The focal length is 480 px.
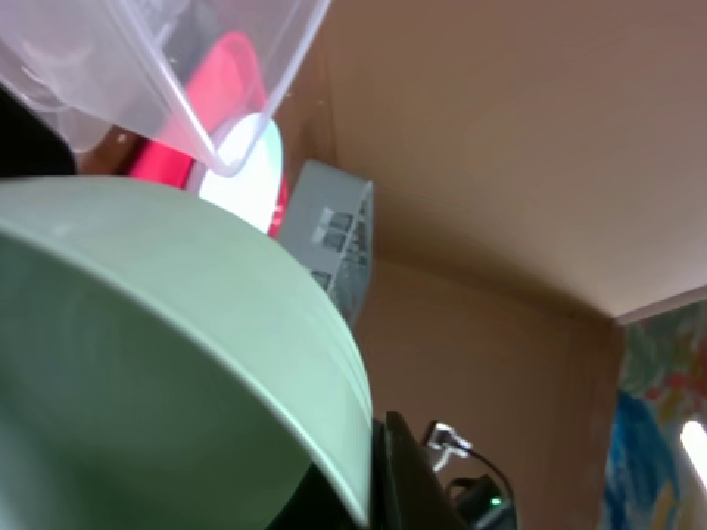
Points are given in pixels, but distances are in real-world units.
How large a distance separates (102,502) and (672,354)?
3.201 metres

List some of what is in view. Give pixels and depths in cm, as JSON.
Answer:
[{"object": "pale green round bowl", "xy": [96, 367], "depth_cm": 13.4}]

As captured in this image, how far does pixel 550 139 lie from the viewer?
644 millimetres

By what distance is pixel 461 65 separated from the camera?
0.578 m

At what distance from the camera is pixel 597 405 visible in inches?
45.74

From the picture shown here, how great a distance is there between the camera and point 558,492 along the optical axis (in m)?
1.102

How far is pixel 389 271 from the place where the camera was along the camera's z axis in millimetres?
1287

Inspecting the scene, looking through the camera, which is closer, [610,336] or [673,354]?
[610,336]

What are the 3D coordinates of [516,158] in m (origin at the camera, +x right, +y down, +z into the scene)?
(0.244, -0.160, 0.705)

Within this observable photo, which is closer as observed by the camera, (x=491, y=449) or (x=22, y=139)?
(x=22, y=139)

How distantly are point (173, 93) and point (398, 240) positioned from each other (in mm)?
963

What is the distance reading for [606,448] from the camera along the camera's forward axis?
1.131m

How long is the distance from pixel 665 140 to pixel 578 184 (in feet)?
0.497

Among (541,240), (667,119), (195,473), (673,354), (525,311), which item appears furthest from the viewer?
(673,354)

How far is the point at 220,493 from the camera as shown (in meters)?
0.138

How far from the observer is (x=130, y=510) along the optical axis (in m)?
0.136

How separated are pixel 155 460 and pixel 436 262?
3.506 ft

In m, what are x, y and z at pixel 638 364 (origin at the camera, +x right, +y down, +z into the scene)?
(1.670, 0.582, 2.707)
